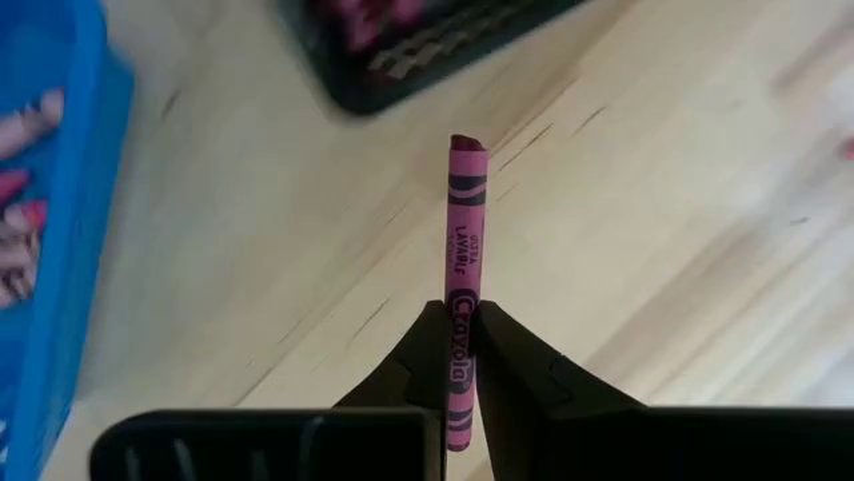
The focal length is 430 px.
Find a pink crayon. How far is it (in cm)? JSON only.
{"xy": [465, 229], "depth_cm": 10.2}
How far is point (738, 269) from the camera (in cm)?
21.4
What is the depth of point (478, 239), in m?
0.104
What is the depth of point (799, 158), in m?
0.202
